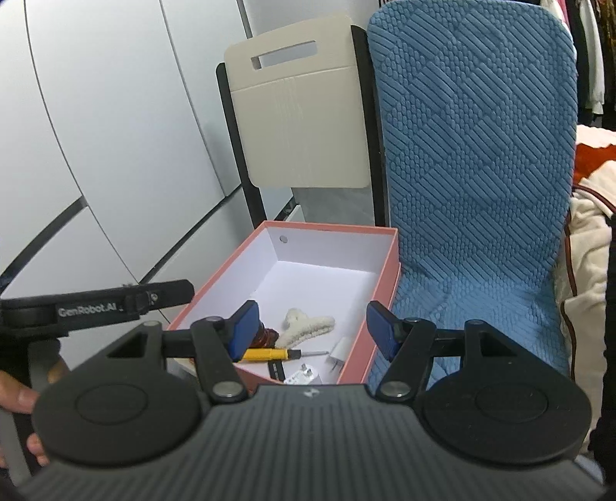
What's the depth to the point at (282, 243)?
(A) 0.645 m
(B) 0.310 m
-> A
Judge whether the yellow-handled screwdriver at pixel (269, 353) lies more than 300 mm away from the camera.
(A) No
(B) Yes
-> B
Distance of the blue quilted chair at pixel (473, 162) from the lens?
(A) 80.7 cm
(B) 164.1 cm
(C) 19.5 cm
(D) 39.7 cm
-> D
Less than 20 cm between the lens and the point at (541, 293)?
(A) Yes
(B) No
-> B
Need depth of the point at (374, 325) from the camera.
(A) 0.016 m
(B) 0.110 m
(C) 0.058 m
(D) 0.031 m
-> B
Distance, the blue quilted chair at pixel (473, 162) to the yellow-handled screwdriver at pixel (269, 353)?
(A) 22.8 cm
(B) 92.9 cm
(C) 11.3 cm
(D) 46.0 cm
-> D
